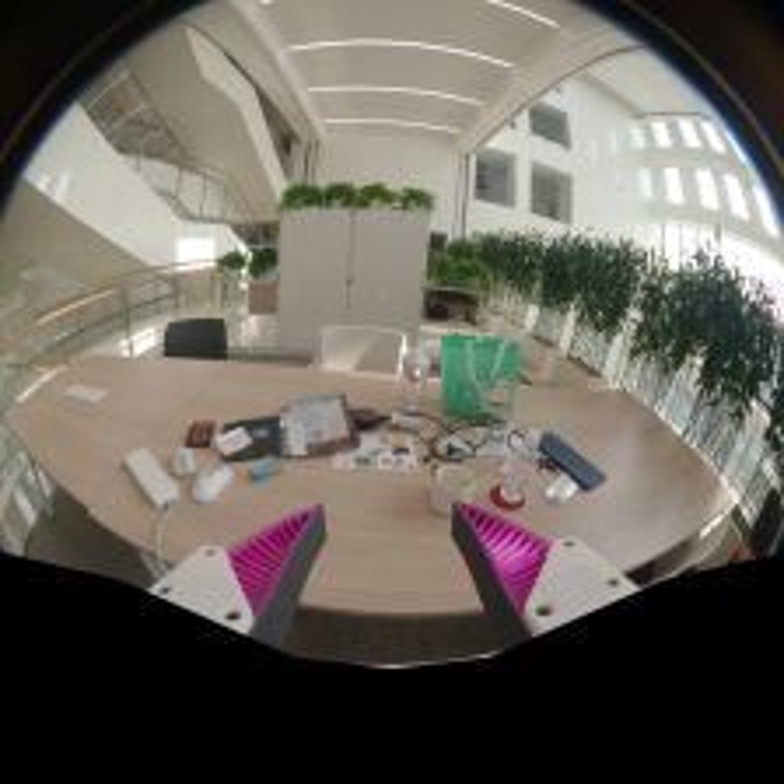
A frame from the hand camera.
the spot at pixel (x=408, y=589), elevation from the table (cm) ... 0.0
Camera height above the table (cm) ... 47.5
